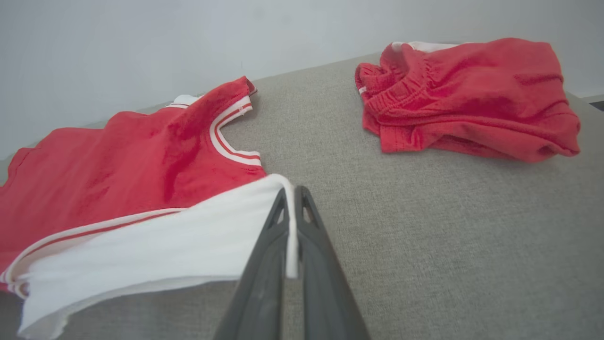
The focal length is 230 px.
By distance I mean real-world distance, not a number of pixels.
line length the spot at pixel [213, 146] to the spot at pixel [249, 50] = 39 cm
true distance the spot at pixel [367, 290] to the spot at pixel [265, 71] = 56 cm
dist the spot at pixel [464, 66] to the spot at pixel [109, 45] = 71 cm
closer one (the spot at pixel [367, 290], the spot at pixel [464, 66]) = the spot at pixel [367, 290]
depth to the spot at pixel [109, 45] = 52 cm
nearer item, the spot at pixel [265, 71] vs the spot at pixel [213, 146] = the spot at pixel [213, 146]
